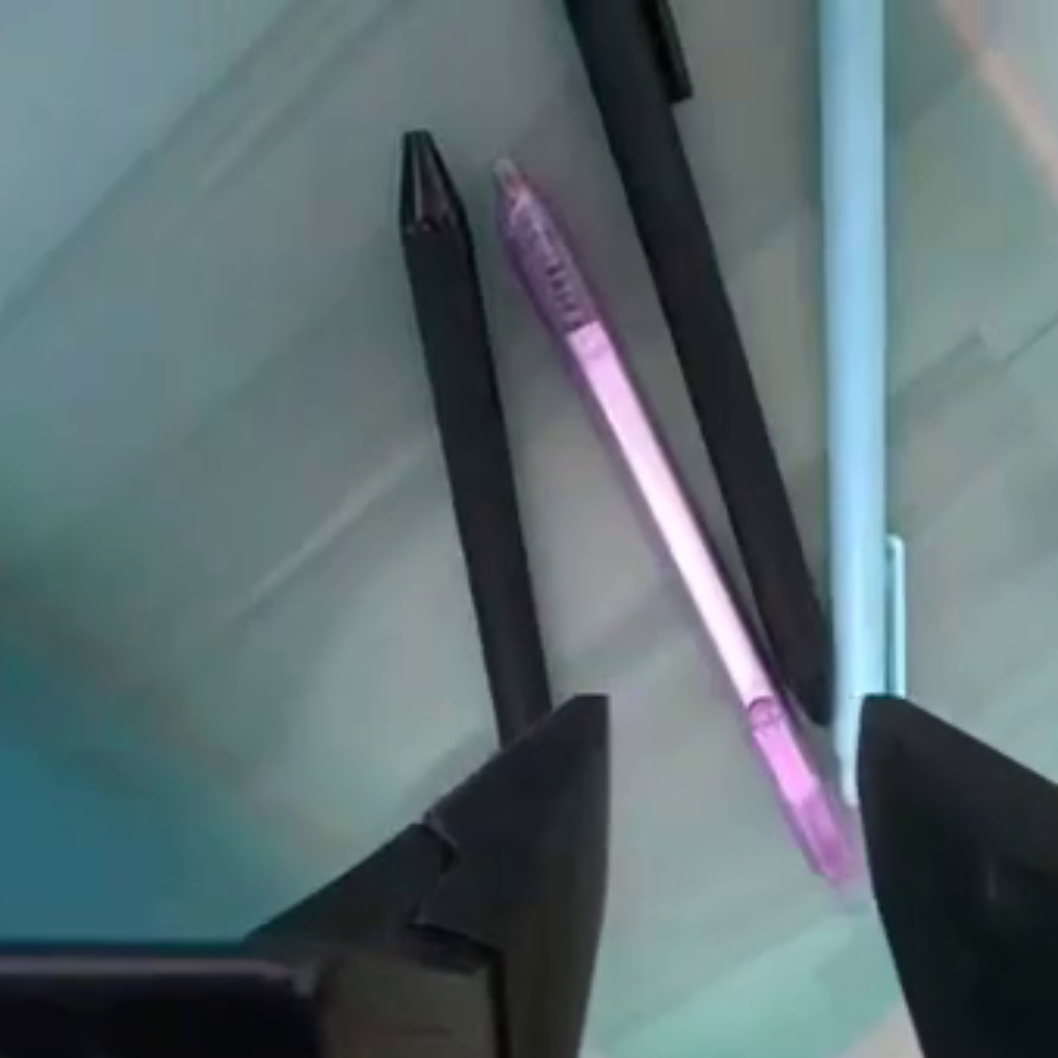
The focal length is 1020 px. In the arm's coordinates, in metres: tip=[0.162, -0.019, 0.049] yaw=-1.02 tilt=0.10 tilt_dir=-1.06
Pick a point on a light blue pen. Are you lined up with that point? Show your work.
Light blue pen: at (862, 541)
Going straight down, the gripper lands at: (684, 558)
Gap right in the picture ~ 0.029 m
Gap up in the picture ~ 0.002 m
Picture right, in the arm's axes = (cos(yaw), sin(yaw)) = (cos(-1.02), sin(-1.02)) = (0.523, -0.852)
Picture up, in the arm's axes = (-sin(yaw), cos(yaw)) = (0.852, 0.523)
Move = gap right * picture right + gap up * picture up = 0.029 * (0.523, -0.852) + 0.002 * (0.852, 0.523) = (0.017, -0.024) m
Target = tip + move = (0.162, -0.019) + (0.017, -0.024) = (0.179, -0.043) m
Distance to move = sqrt(0.017**2 + (-0.024)**2) = 0.029 m
Lined up (within 0.02 m)? 0.029 >= 0.02, so no
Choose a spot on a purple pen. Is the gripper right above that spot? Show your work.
Purple pen: at (532, 232)
Going straight down, the gripper lands at: (684, 558)
Gap right in the picture ~ -0.022 m
Gap up in the picture ~ 0.051 m
Picture right, in the arm's axes = (cos(yaw), sin(yaw)) = (cos(-1.02), sin(-1.02)) = (0.523, -0.852)
Picture up, in the arm's axes = (-sin(yaw), cos(yaw)) = (0.852, 0.523)
Move = gap right * picture right + gap up * picture up = -0.022 * (0.523, -0.852) + 0.051 * (0.852, 0.523) = (0.032, 0.045) m
Target = tip + move = (0.162, -0.019) + (0.032, 0.045) = (0.194, 0.026) m
Distance to move = sqrt(0.032**2 + 0.045**2) = 0.055 m
Lined up (within 0.02 m)? 0.055 >= 0.02, so no
